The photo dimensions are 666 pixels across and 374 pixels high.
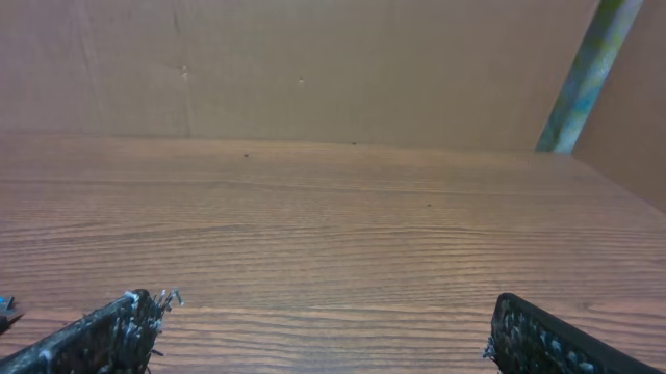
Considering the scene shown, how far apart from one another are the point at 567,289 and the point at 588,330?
52 mm

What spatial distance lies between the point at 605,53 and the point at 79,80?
0.90 meters

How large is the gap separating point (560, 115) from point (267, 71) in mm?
552

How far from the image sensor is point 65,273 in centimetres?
31.8

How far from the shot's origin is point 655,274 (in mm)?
379

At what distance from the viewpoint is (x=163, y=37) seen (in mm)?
528

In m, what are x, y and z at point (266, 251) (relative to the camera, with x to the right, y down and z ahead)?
(-0.068, 0.072, 0.364)

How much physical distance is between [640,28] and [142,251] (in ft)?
2.60

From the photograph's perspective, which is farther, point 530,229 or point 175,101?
point 175,101

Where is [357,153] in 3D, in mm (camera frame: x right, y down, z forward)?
(49, -57, 601)

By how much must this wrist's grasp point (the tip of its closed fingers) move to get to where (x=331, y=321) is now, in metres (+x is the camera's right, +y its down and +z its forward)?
(0.001, 0.084, 0.199)

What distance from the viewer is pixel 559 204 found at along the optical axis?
50.1cm

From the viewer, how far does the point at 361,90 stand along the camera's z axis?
0.59 meters

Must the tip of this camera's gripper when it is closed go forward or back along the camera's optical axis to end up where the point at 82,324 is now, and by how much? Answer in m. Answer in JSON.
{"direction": "back", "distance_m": 0.025}

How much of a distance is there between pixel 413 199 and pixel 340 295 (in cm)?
21.2

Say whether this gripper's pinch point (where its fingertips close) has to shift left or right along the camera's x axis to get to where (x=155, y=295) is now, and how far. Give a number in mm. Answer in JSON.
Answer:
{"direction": "left", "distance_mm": 156}

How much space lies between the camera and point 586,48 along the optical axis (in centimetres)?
57.9

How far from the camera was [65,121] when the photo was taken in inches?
22.83

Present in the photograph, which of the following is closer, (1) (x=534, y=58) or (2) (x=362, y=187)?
(2) (x=362, y=187)

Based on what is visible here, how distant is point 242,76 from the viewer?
0.57 metres

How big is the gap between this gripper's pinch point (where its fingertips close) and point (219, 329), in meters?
0.22

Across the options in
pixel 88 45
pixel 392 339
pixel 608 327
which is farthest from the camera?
pixel 88 45

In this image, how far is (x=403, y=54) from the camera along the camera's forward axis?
22.22 inches

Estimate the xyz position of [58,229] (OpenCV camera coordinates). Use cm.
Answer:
(-30.2, 4.9, 37.2)

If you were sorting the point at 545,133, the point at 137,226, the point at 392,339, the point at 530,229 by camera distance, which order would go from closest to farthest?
the point at 392,339 < the point at 137,226 < the point at 530,229 < the point at 545,133

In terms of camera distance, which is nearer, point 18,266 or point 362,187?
point 18,266

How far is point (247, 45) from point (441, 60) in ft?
1.07
